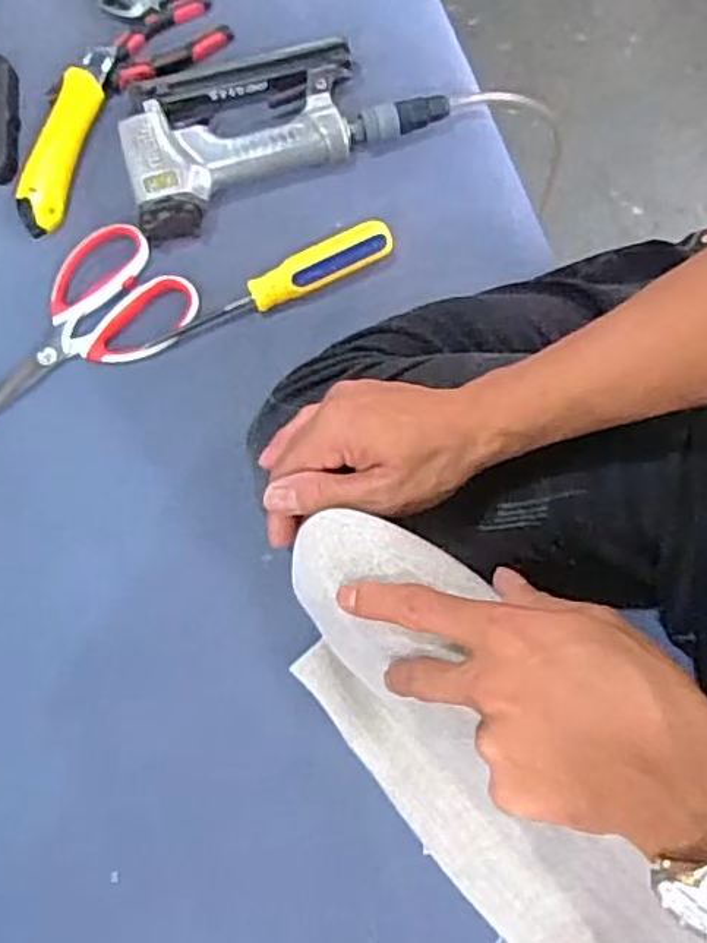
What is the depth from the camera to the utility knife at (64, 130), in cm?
64.8
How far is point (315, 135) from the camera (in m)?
0.622
